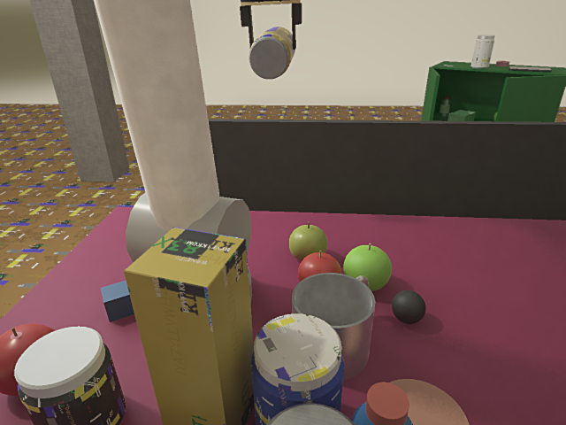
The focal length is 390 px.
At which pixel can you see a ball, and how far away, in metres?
(409, 306), 0.474 metres

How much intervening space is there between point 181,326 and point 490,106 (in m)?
2.146

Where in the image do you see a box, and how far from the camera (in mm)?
(195,326), 279 mm

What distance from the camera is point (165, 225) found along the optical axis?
0.442m

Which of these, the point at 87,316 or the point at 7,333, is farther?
the point at 87,316

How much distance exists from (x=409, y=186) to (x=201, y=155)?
2.032 feet

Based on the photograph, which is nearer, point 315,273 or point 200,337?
point 200,337

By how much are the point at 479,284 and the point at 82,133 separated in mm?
2662

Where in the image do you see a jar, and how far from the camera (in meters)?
(70,380), 0.318 meters

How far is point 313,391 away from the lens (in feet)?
0.988

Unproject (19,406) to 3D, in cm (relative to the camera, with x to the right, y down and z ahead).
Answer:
(-27.2, 20.1, 40.0)

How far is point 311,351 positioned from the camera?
315 millimetres

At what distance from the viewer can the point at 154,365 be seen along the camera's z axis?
31.9 cm

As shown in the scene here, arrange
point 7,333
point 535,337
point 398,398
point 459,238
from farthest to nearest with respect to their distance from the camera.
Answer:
point 459,238 → point 535,337 → point 7,333 → point 398,398

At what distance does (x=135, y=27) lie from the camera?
1.076 ft

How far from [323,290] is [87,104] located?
2522 mm

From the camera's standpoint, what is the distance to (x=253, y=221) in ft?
2.422

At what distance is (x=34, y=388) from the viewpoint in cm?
31.1

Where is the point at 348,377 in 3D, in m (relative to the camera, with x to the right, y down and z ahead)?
(0.071, 0.180, 0.422)

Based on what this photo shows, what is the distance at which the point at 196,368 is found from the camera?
11.90 inches
